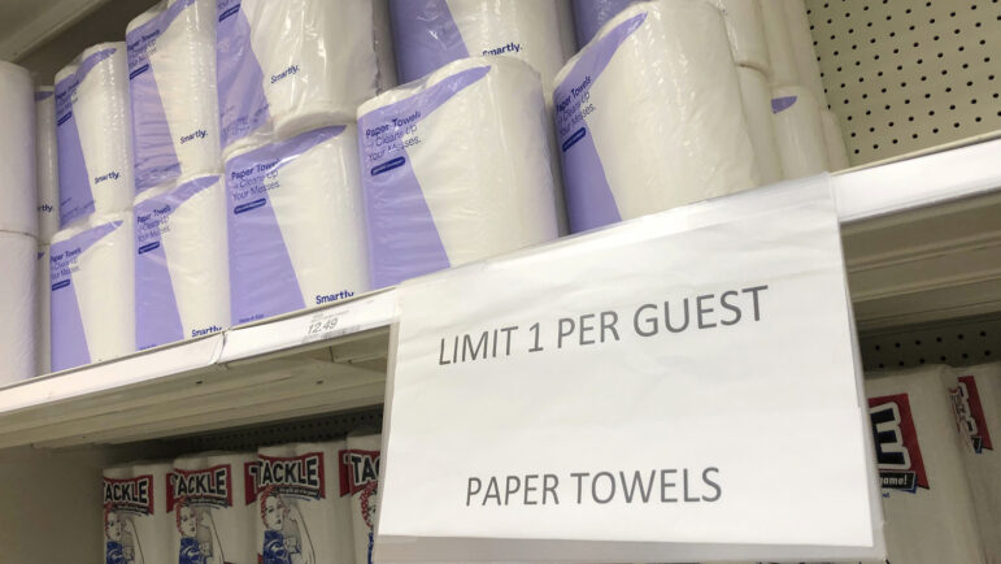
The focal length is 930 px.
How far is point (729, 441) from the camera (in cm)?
71.4
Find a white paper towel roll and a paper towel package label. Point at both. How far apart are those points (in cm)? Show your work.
White paper towel roll: pixel (455, 169), depth ≈ 105.8 cm
Paper towel package label: pixel (897, 443), depth ≈ 101.7 cm
Difference across the image ≈ 57.4 cm
Depth difference = 105.8 - 101.7 = 4.1 cm
Distance = √(difference across the image² + depth difference²) = √(57.4² + 4.1²) = 57.5 cm
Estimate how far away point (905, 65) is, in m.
1.393
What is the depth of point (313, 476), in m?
1.493
